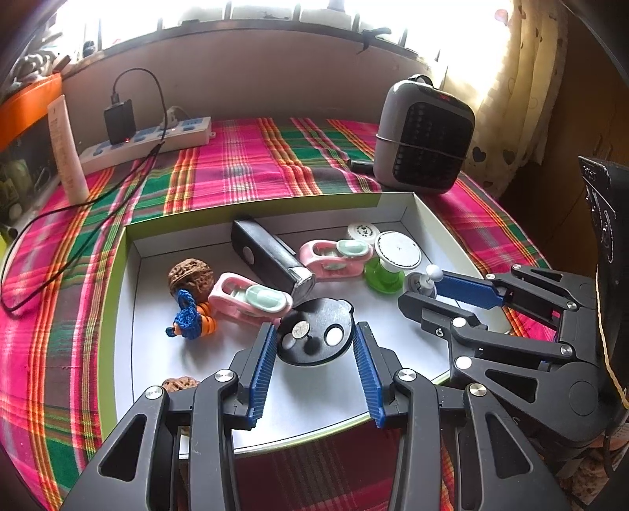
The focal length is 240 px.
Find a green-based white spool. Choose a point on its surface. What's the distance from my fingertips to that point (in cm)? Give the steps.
Where the fingertips would meet: pixel (313, 330), depth ≈ 13.1 cm
Green-based white spool: pixel (393, 255), depth ≈ 15.0 cm
Ahead = object depth − fingertip depth = 15.0 − 13.1 = 1.9 cm
Right of the fingertips ≈ 5.1 cm
Down from the fingertips ≈ -4.2 cm
Distance = √(ahead² + right² + down²) = √(1.9² + 5.1² + (-4.2)²) = 6.9 cm
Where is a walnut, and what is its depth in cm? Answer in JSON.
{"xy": [190, 271], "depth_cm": 12.9}
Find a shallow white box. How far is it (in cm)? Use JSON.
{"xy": [418, 210], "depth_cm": 20.0}
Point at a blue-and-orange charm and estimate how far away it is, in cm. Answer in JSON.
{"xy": [190, 319], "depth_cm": 11.7}
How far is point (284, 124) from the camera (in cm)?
38.6
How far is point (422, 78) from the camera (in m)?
0.209
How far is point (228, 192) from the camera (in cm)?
22.1
